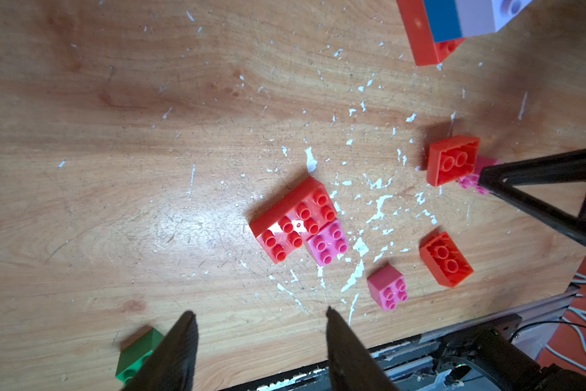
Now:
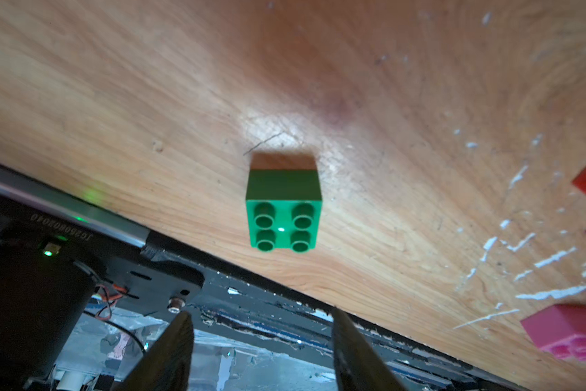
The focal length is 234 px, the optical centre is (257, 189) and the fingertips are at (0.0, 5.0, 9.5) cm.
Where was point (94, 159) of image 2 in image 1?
out of view
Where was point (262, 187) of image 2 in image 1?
[128, 357]
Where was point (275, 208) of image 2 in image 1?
[135, 368]
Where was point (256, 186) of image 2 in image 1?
[124, 359]
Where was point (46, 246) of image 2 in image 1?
out of view
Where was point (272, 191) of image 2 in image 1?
[132, 357]
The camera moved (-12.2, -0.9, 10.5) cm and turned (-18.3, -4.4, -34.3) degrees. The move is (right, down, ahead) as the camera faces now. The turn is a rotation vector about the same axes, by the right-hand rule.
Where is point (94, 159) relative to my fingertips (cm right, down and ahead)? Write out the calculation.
Match in image 1: out of view, so can't triangulate
Depth by eye ≈ 11.1 cm
Right of the camera = (x − centre x) × depth ÷ focal length = (94 − 257) × 11.1 ÷ 234 = -7.7 cm
Down from the camera = (y − centre y) × depth ÷ focal length = (159 − 189) × 11.1 ÷ 234 = -1.4 cm
Offset = (right, down, depth) − fingertips = (-7.7, -1.4, 11.1) − (0.0, 5.0, 9.5) = (-7.7, -6.4, 1.6) cm
Between the fingers? no
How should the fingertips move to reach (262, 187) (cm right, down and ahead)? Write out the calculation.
Match in image 1: (128, 357)
Lens distortion: small
With the camera's turn undone = (128, 357) rotated by (18.3, 4.4, 34.3) degrees = (120, 184)
Disparity in x = 120 − 262 = -142 px
Pixels from centre = 120 − 257 = -137 px
Depth = (focal length × move right − pixels from centre × move ahead) ÷ disparity = (234 × (-12.2) − (-137) × 10.5) ÷ (-142) = (-2854.8 − (-1438.5)) ÷ (-142) = -1416.3 ÷ (-142) = 10.0 cm
Right of the camera = (x − centre x) × depth ÷ focal length = (262 − 257) × 10.0 ÷ 234 = 0.2 cm
Down from the camera = (y − centre y) × depth ÷ focal length = (187 − 189) × 10.0 ÷ 234 = -0.1 cm
Offset = (right, down, depth) − fingertips = (0.2, -0.1, 10.0) − (0.0, 5.0, 9.5) = (0.2, -5.1, 0.5) cm
Between the fingers? no
